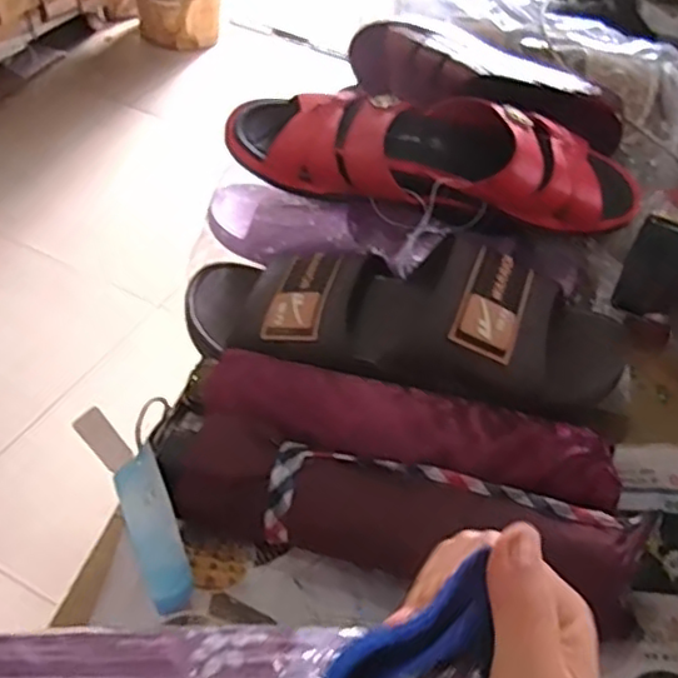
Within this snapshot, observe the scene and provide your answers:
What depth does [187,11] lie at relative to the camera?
2.264m

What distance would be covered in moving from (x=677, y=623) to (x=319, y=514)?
209 mm

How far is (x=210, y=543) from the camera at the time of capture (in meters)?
0.438

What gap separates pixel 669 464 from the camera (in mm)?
454

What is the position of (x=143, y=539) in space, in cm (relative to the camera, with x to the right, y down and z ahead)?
(-11.1, 11.4, 43.3)

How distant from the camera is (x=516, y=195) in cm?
48.7

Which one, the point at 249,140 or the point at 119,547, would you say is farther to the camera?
the point at 249,140

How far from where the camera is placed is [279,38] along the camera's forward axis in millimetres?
2474

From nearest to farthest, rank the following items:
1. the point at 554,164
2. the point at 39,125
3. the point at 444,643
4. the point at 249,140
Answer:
the point at 444,643, the point at 554,164, the point at 249,140, the point at 39,125

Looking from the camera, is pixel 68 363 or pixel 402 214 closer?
pixel 402 214

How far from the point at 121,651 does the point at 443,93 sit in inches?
16.62

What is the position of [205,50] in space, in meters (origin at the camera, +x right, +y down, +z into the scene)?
(-0.425, -0.925, 2.334)

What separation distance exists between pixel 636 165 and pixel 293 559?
1.356ft

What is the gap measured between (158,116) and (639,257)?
6.532 feet

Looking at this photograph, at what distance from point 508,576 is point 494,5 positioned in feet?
1.749

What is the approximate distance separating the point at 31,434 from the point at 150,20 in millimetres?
1483

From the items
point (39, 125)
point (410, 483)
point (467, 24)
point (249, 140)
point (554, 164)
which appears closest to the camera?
point (410, 483)

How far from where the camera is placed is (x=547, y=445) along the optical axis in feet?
1.349

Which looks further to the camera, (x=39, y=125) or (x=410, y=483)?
(x=39, y=125)

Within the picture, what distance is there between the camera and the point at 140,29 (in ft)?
7.647

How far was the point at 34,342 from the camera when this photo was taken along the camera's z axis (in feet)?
5.023

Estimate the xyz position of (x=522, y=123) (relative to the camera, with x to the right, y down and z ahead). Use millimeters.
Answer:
(129, -152, 499)

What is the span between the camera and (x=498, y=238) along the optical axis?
0.560 meters
